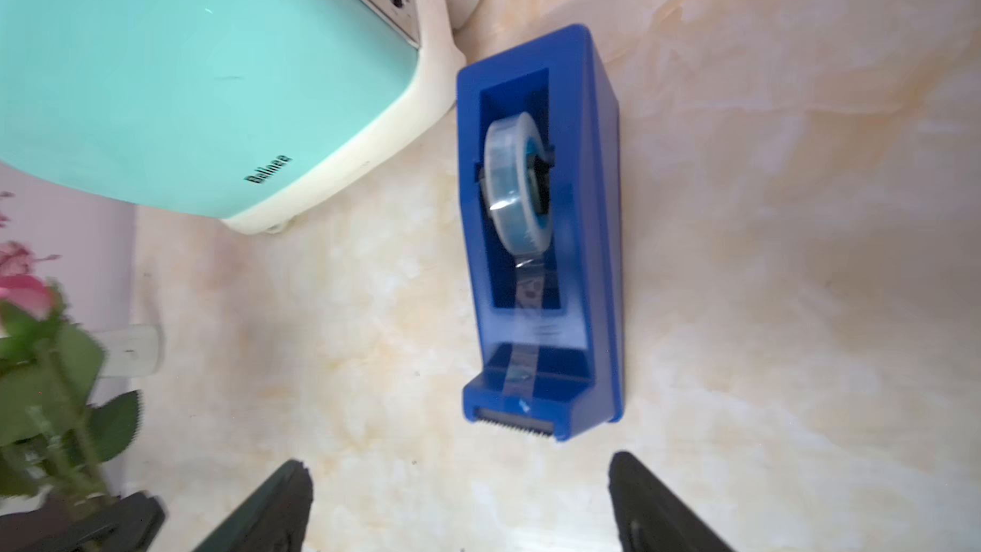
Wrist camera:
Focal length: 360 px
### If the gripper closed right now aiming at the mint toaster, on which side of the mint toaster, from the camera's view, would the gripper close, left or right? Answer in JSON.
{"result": "right"}

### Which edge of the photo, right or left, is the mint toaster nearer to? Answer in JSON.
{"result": "left"}

